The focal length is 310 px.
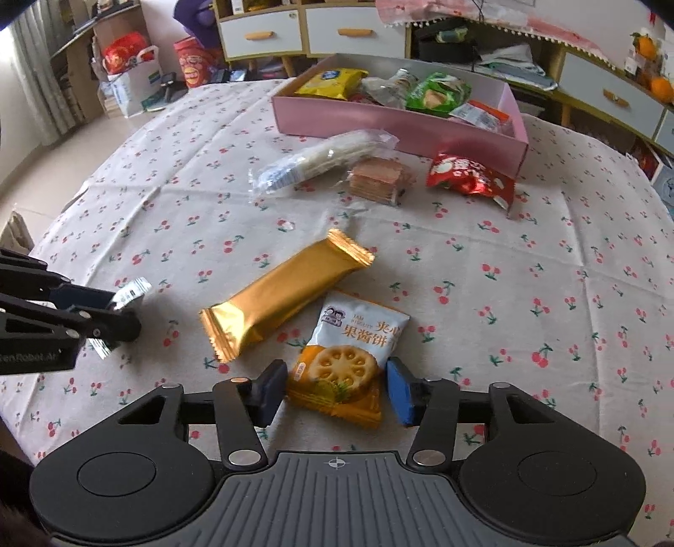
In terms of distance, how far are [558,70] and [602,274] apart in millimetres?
1003

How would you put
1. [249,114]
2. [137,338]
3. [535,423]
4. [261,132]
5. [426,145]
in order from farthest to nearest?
[249,114]
[261,132]
[426,145]
[137,338]
[535,423]

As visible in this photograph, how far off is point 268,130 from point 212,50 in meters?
1.272

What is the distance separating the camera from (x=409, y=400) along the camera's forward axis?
0.092 m

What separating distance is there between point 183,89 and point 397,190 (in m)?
1.693

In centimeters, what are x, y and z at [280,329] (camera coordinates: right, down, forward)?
(-3.3, 2.2, 17.7)

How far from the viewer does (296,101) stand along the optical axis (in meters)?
0.264

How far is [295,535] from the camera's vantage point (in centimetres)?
3.7

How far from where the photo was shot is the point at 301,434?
14.3 centimetres

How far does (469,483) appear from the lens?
0.047 metres

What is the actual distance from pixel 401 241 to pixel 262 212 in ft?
0.354

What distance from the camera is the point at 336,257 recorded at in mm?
186

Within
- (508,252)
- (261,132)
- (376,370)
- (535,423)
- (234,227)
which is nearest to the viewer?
(535,423)

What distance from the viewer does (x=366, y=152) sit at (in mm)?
232

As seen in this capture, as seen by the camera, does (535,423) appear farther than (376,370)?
No

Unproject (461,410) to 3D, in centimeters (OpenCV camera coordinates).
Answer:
(3.5, 3.5, 8.1)

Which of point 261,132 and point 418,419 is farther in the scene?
point 261,132

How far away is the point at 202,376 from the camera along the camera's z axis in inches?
6.38

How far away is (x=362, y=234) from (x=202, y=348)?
0.130m

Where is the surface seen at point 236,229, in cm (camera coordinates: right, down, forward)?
(-7.6, -4.6, 22.6)

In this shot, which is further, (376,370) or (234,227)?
(234,227)

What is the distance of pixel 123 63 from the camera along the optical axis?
3.363 feet

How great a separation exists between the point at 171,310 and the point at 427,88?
0.323 meters
